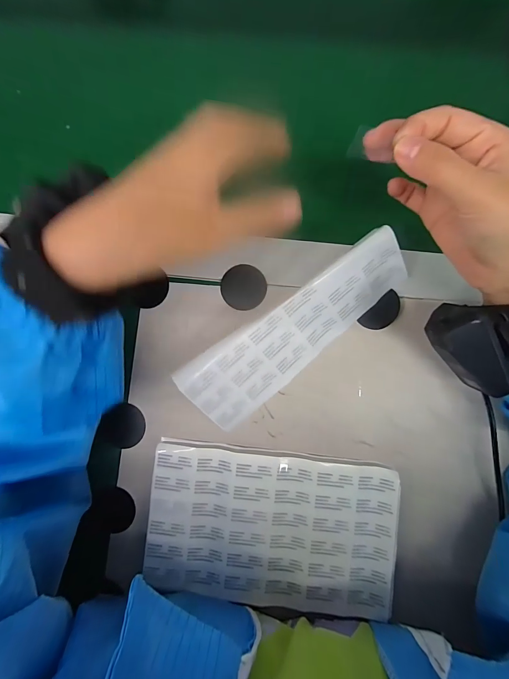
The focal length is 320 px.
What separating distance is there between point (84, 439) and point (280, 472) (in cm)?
14.9

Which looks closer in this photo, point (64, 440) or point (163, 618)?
point (163, 618)

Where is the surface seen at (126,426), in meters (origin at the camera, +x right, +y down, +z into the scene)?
(-0.108, 0.074, 0.272)

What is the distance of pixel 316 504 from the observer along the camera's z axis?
256 mm

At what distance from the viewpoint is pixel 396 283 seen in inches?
10.34

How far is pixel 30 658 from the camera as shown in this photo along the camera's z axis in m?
0.147

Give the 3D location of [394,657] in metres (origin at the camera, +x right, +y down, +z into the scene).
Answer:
(0.089, 0.202, 0.206)

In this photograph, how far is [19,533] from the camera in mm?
173

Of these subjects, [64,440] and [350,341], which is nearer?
[64,440]

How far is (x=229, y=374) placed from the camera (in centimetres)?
25.0

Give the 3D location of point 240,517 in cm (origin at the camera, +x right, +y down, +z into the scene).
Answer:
(-1.1, 14.2, 25.8)

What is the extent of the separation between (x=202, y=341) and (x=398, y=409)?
17.1 centimetres

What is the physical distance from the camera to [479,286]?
0.202 meters

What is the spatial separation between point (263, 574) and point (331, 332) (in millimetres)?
201

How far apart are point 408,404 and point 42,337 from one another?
257 millimetres

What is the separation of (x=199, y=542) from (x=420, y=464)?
0.625 ft

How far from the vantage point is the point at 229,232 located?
0.174 meters

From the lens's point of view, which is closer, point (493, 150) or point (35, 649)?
point (35, 649)

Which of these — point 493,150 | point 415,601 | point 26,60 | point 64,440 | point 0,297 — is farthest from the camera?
point 26,60

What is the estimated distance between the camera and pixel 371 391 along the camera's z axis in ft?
0.869

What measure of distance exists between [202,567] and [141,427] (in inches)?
4.82

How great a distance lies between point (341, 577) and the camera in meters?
0.256

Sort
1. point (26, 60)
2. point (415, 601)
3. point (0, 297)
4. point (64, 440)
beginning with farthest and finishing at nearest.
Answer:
point (26, 60), point (415, 601), point (64, 440), point (0, 297)
